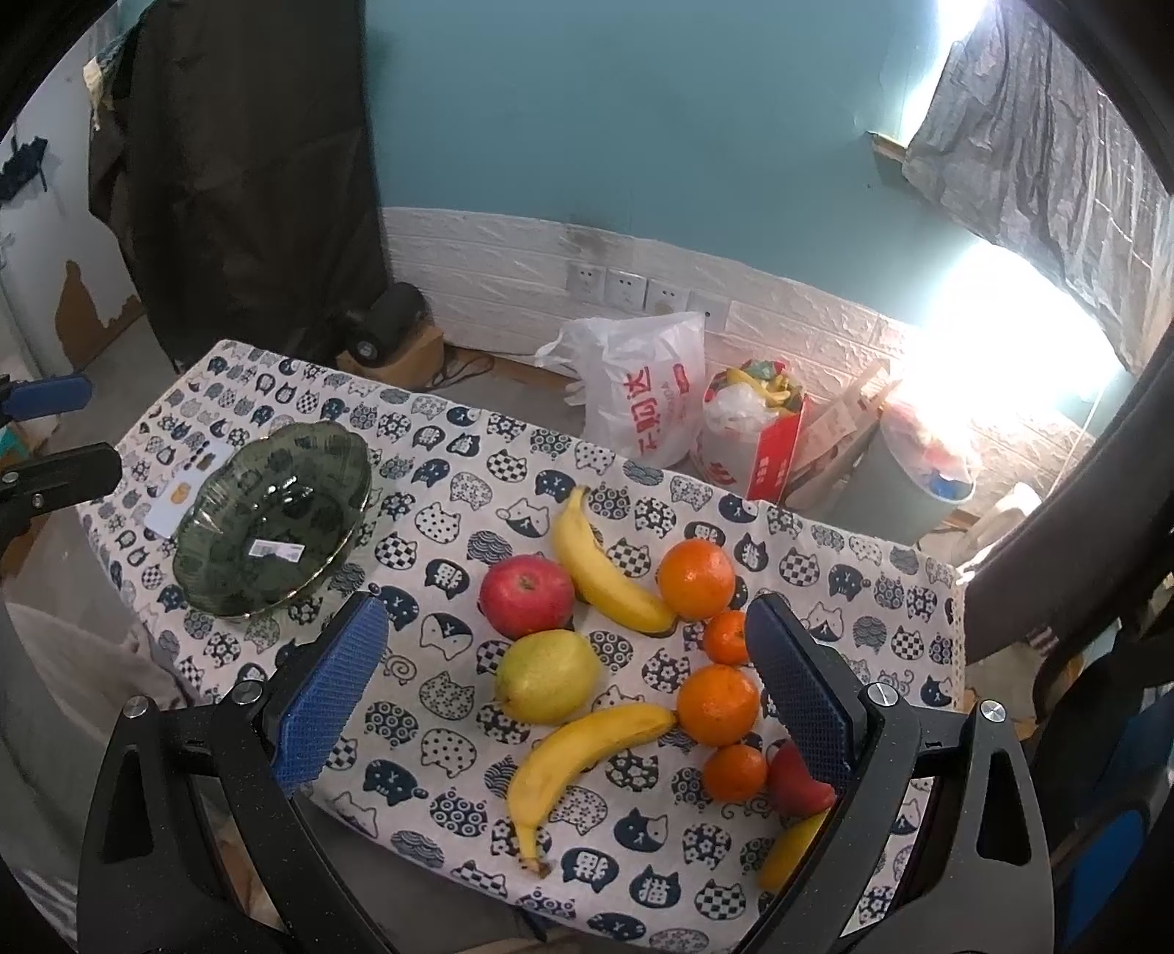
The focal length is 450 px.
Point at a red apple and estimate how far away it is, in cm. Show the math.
Pixel: (527, 594)
Opposite edges: (479, 606), (572, 584)
Size in the image = √((572 − 479)² + (606 − 584)²) = 96 px
Real size ≈ 7.3 cm
Depth = focal length × real size / size in the image = 450 × 7.3 / 96 = 34.2 cm
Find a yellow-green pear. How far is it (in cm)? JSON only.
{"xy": [547, 675], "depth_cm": 28.1}
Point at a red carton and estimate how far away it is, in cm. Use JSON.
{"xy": [770, 448], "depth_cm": 72.1}
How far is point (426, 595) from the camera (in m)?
0.362
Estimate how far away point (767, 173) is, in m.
0.585
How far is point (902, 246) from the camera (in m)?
0.551
